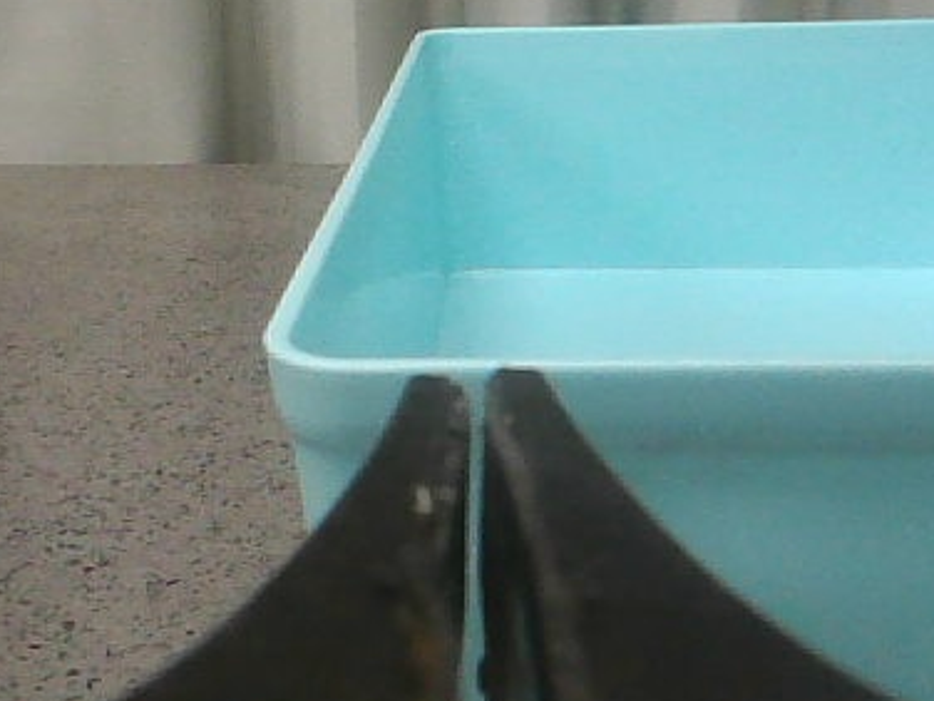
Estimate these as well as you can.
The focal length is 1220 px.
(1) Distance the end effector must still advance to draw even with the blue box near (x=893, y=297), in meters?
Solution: The blue box near (x=893, y=297): 0.310 m.
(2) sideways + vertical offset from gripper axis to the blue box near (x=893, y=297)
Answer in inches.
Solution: Move the gripper 6.4 in right and 5.2 in down.
